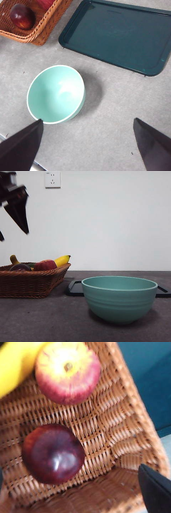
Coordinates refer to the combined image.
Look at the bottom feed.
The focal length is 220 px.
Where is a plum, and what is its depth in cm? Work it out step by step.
Location: (53, 453)
Edges: (34, 430), (71, 478)
Size in pixels = √((71 - 34)² + (478 - 430)²) = 61 px
Real size ≈ 5.7 cm
Depth = focal length × real size / size in pixels = 220 × 5.7 / 61 = 20.6 cm
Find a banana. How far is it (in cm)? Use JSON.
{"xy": [16, 352], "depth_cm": 23.3}
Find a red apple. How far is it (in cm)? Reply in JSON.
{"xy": [67, 369], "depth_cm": 22.0}
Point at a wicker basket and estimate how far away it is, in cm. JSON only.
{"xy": [125, 413], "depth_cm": 24.5}
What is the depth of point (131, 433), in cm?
24.4
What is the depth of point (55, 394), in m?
0.220
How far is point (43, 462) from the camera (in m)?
0.200
